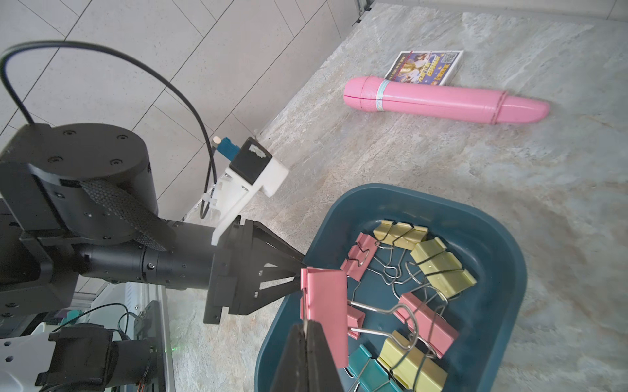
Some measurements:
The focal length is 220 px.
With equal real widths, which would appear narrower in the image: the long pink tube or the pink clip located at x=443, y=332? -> the long pink tube
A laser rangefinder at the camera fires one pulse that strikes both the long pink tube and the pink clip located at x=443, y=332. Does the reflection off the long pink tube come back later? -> yes
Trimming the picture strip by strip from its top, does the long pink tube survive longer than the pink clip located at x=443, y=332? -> no
